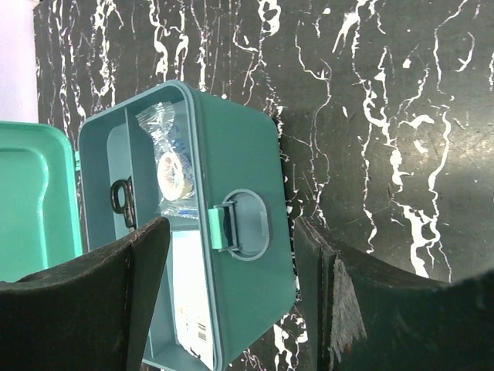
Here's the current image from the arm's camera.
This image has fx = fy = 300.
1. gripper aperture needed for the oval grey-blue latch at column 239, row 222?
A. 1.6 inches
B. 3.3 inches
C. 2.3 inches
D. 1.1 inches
A. 1.6 inches
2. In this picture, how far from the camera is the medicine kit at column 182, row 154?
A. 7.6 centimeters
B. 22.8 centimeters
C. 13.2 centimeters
B. 22.8 centimeters
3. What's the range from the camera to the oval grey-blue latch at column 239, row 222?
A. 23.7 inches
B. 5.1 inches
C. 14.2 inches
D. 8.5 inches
D. 8.5 inches
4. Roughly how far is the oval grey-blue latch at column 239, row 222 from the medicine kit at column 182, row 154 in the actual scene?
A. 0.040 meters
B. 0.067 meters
B. 0.067 meters
